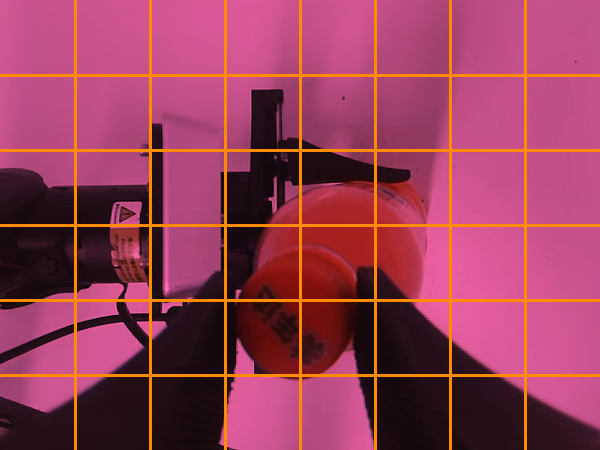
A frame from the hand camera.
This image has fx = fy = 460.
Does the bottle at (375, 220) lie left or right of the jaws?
Going by the photo, right.
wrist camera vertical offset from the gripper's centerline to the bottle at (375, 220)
Just 0.7 cm up.
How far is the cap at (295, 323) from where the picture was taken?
Roughly 10.8 cm from the viewpoint.
